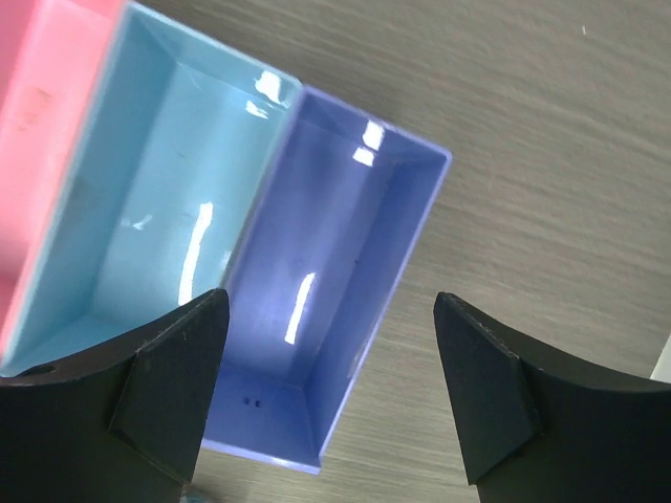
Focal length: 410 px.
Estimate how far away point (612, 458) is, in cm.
5.7
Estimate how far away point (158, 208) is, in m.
0.237
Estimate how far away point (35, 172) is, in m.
0.226
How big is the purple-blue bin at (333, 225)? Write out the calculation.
Physical size ≈ 16.6 cm
Edge pixels: (237, 454), (379, 120)
Apparent size = sqrt((379 - 237)^2 + (454 - 120)^2) = 363 px
